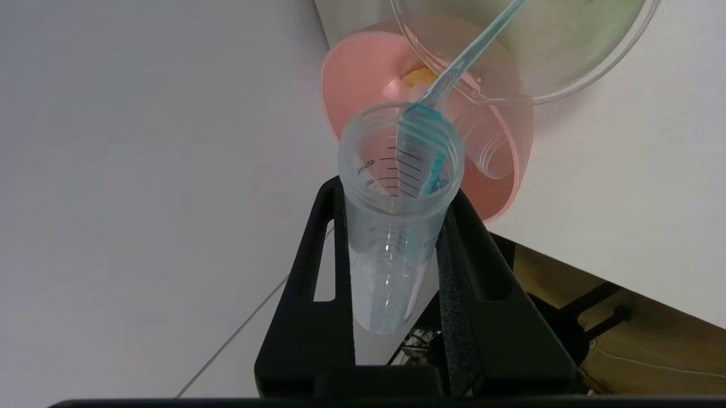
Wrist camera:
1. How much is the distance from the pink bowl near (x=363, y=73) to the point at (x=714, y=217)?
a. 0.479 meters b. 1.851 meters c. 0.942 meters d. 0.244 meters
d
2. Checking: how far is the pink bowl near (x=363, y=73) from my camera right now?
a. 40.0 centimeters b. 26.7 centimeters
b
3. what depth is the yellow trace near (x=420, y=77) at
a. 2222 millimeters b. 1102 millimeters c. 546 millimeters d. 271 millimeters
d
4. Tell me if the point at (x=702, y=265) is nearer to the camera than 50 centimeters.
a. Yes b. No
a
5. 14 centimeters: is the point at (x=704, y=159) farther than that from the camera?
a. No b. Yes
b
